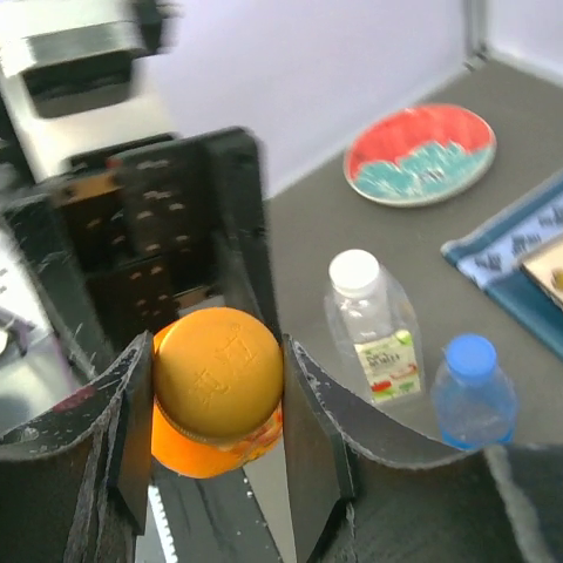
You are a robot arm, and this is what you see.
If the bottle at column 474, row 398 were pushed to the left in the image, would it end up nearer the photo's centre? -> yes
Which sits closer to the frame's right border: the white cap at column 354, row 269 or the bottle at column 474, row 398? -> the bottle
